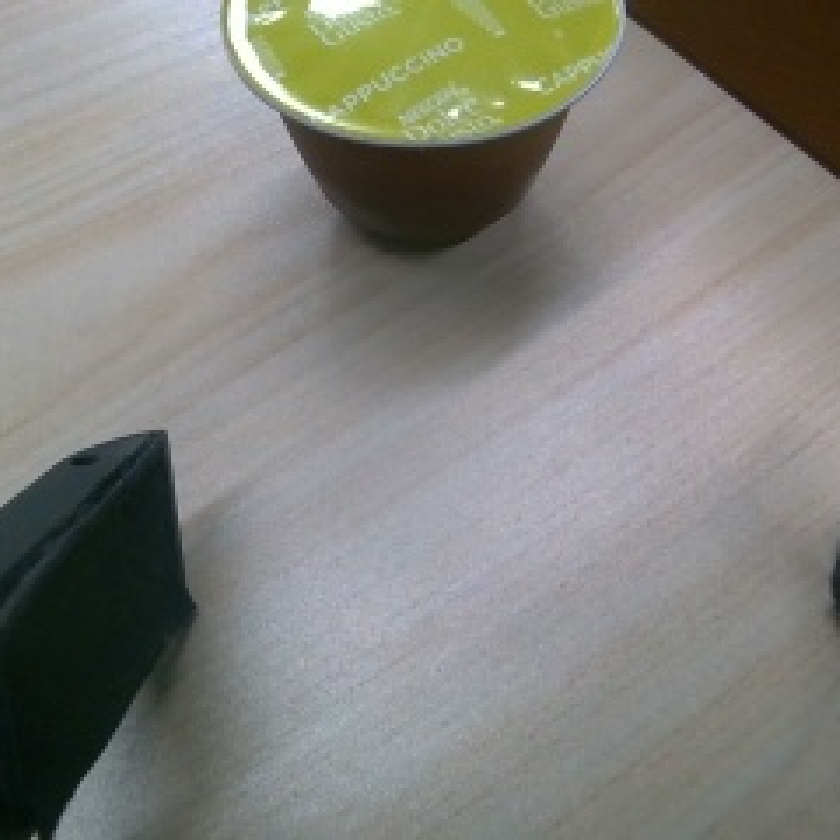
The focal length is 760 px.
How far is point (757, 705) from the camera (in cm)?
9.6
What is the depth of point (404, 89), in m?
0.094
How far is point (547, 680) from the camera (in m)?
0.097
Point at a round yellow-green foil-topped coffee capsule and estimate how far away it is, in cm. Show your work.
Pixel: (390, 71)
Edges: (239, 73), (600, 73)
Size in the image = 600 − 239 = 361 px
Actual size ≈ 4.6 cm
Depth = focal length × actual size / size in the image = 760 × 4.6 / 361 = 9.7 cm
